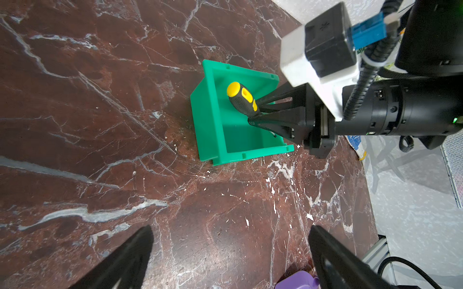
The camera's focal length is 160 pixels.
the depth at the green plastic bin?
12.3 inches
